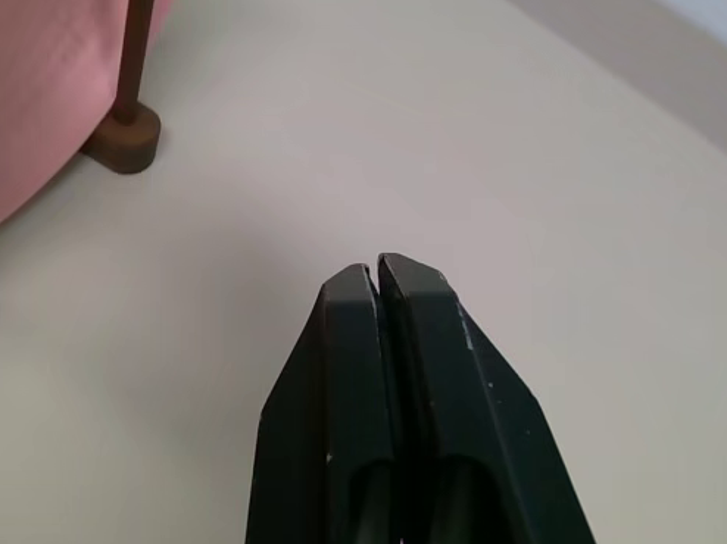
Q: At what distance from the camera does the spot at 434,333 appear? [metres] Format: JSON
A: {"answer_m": 0.071}
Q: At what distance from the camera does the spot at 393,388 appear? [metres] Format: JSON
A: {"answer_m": 0.072}
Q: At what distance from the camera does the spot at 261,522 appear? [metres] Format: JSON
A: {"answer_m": 0.057}
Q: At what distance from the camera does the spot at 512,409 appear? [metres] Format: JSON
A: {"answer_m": 0.067}
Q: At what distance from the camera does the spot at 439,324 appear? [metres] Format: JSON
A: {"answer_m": 0.072}
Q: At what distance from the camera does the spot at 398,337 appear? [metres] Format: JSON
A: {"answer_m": 0.075}
